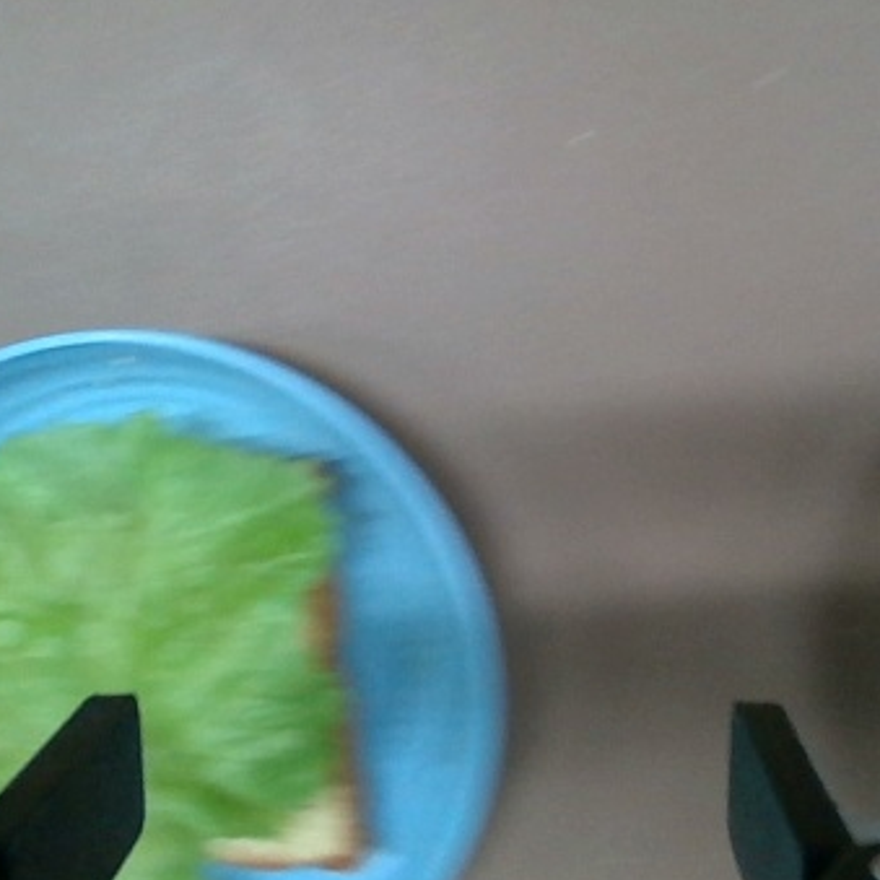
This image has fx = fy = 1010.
What is the distance that the fingertips are from the blue plate at (421, 639)?
Answer:
About 10.5 cm
How far apart sideways are the gripper tips and the lettuce leaf at (133, 556), and in what direction?
Answer:
8.3 cm left
How far forward along the tool axis does the lettuce leaf at (133, 556) sit relative to the gripper's fingertips?
Answer:
About 8.9 cm
